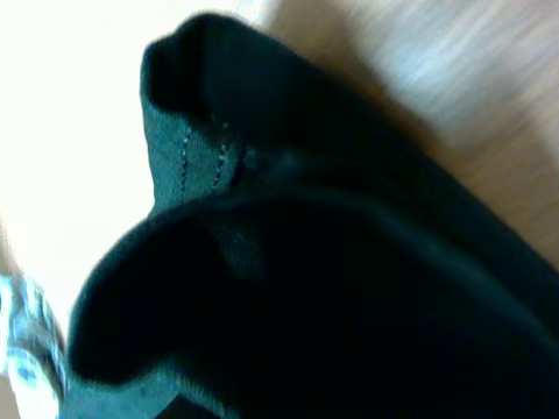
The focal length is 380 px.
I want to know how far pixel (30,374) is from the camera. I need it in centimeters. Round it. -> 42 centimeters
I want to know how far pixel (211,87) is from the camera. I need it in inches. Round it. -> 4 inches
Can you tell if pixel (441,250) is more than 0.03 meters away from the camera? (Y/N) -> Y
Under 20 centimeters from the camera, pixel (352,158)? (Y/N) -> Y
